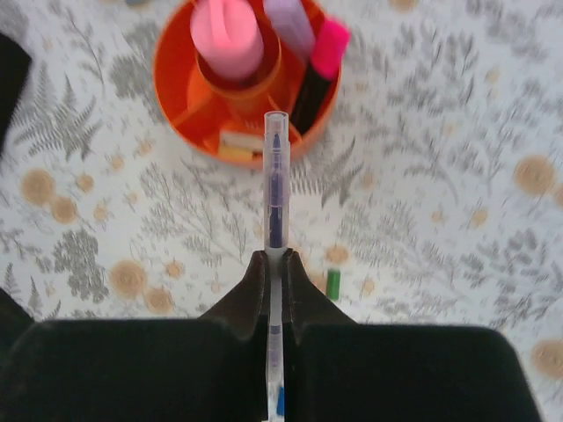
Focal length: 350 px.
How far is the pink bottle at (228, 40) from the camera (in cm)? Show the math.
Physical size ≈ 4.3 cm
Edges: (193, 40), (262, 40)
Apparent size = 262 - 193 = 69 px
Depth = focal length * physical size / apparent size = 350 * 4.3 / 69 = 21.8 cm
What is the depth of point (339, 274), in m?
0.350
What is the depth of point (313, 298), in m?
0.092
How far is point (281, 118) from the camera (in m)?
0.117
